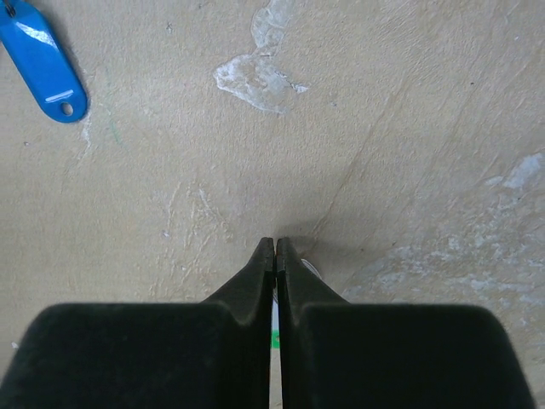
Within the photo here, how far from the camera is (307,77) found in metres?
0.13

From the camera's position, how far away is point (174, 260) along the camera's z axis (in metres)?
0.17

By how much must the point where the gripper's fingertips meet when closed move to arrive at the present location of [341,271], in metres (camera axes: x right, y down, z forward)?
(0.031, 0.014, 0.009)

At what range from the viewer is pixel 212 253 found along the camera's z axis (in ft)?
0.55

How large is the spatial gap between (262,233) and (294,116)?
56 millimetres

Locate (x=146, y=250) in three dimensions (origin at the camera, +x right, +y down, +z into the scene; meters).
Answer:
(-0.068, 0.022, 0.172)

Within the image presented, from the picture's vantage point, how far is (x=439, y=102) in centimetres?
12.7

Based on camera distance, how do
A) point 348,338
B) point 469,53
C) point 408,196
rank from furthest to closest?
1. point 408,196
2. point 469,53
3. point 348,338

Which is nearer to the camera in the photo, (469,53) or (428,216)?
(469,53)

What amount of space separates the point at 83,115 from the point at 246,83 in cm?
7.8

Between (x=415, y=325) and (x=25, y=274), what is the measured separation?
226 millimetres

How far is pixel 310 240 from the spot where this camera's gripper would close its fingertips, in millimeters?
17

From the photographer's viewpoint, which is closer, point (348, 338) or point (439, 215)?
point (348, 338)

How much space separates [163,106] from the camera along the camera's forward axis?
144 millimetres

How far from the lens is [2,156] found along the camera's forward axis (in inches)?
6.51

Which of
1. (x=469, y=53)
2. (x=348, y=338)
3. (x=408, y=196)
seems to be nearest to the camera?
(x=348, y=338)

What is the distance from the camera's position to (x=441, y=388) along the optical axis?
2.9 centimetres

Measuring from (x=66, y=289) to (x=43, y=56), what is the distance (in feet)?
0.41

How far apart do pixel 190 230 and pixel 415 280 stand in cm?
11.0

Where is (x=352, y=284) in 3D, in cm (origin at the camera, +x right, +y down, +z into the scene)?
(3.6, 3.6, 16.1)

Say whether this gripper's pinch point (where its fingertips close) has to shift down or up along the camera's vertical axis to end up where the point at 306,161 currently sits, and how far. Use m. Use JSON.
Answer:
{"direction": "up", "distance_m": 0.036}

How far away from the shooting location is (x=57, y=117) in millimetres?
150

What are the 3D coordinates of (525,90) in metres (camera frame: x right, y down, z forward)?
(0.091, -0.043, 0.122)

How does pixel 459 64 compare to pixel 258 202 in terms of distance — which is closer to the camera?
pixel 459 64

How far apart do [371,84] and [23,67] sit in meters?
0.15

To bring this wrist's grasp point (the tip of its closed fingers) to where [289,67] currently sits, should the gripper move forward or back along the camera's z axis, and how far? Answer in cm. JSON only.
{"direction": "back", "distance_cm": 1.8}

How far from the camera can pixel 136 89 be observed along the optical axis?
0.470 feet
